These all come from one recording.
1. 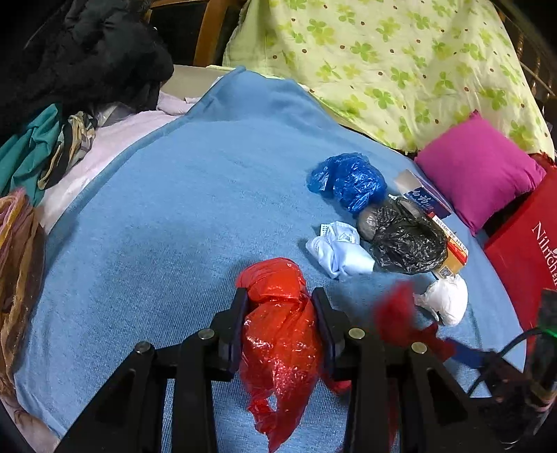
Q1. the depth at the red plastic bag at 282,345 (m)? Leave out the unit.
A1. 0.085

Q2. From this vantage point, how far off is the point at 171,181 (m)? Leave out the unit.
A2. 0.213

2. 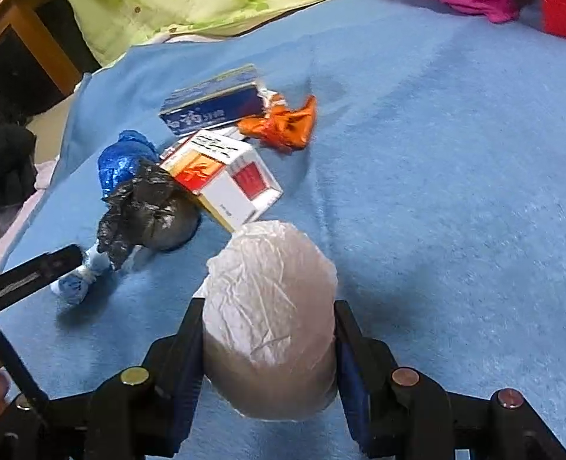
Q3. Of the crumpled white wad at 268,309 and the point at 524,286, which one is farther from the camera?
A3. point at 524,286

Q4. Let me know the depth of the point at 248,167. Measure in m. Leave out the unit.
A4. 0.226

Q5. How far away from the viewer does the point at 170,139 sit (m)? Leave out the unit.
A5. 0.414

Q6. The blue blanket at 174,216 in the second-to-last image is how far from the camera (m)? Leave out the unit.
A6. 0.183

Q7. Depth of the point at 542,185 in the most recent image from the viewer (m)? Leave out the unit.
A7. 0.164

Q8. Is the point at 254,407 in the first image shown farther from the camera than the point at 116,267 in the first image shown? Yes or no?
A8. No

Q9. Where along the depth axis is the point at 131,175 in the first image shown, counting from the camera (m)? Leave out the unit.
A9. 0.204

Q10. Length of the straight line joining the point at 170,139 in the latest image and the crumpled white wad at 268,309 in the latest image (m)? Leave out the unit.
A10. 0.369

